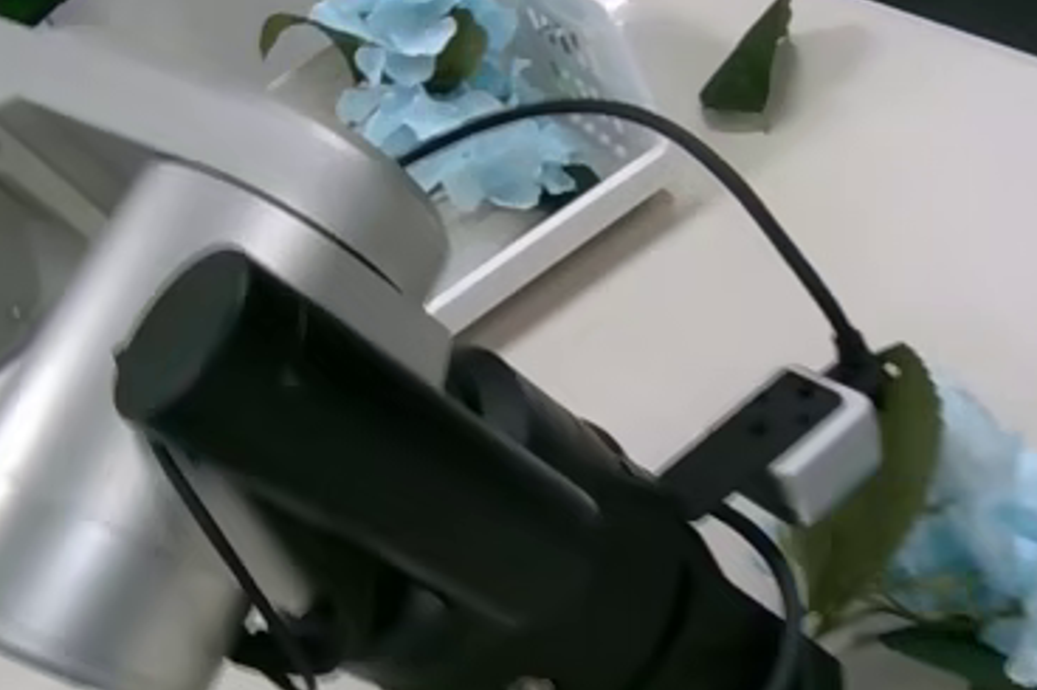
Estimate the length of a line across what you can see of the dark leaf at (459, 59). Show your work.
Real size ≈ 4.8 cm
Edges: (447, 94), (475, 17)
Size in pixels = √((475 - 447)² + (94 - 17)²) = 82 px
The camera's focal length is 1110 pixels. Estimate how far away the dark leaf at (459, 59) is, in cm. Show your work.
Depth = focal length · real size / size in pixels = 1110 · 4.8 / 82 = 65.0 cm
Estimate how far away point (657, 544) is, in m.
0.284
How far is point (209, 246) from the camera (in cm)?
21.5
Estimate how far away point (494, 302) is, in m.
0.657
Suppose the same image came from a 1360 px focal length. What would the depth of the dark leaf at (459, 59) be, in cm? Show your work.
Depth = focal length · real size / size in pixels = 1360 · 4.8 / 82 = 79.6 cm
